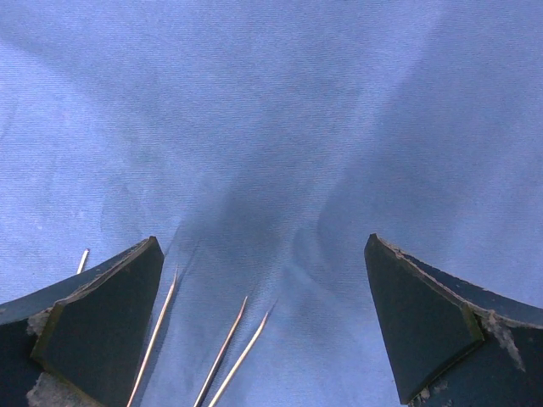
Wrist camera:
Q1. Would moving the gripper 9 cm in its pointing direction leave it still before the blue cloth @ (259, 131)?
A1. no

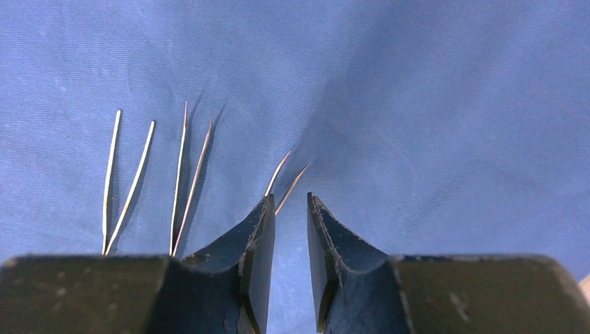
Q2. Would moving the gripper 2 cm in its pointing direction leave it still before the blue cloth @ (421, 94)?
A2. yes

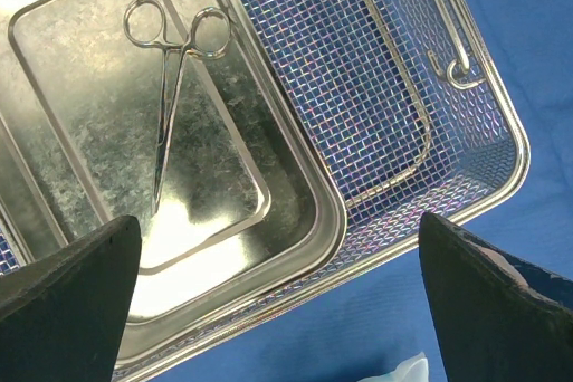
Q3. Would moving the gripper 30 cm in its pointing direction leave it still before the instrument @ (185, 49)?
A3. no

